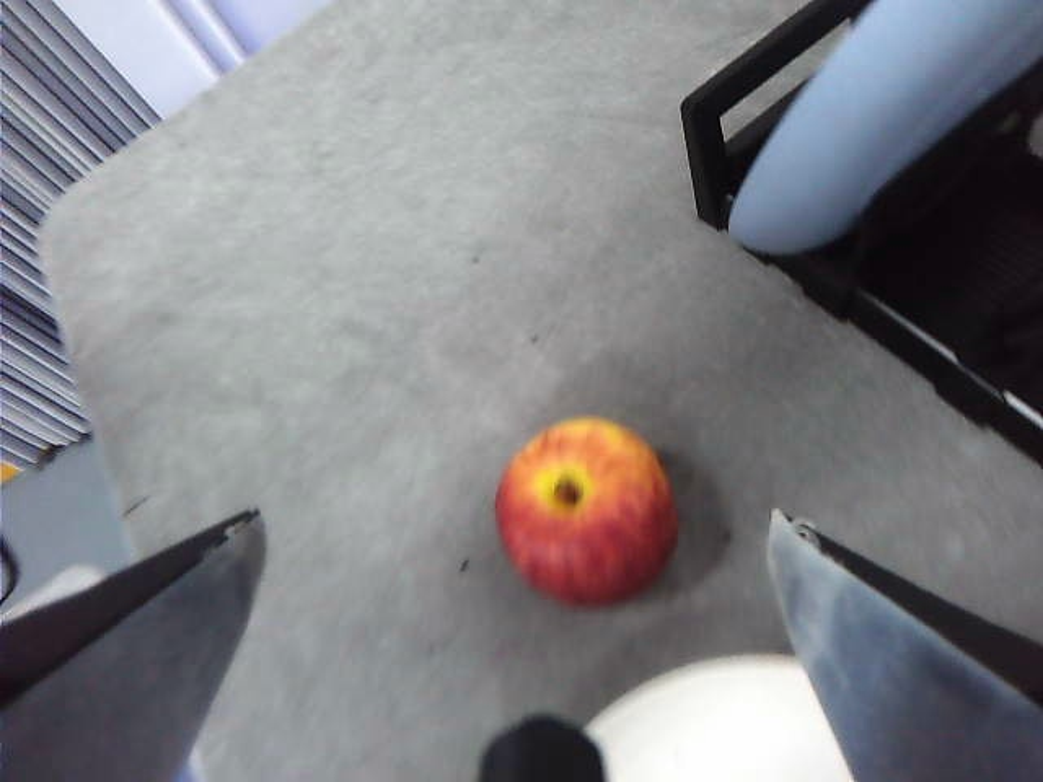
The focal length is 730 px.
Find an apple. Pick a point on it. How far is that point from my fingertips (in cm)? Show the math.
Where the fingertips would meet: pixel (533, 530), depth: about 13.4 cm
Apple: pixel (587, 507), depth: about 26.9 cm
Ahead = object depth - fingertip depth = 26.9 - 13.4 = 13.5 cm
Right of the fingertips: about 2.0 cm
Down from the fingertips: about 1.8 cm
Total distance = sqrt(ahead^2 + right^2 + down^2) = sqrt(13.5^2 + 2.0^2 + 1.8^2) = 13.8 cm
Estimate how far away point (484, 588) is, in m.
0.333
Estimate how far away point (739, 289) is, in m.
0.363
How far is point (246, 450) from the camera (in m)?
0.412
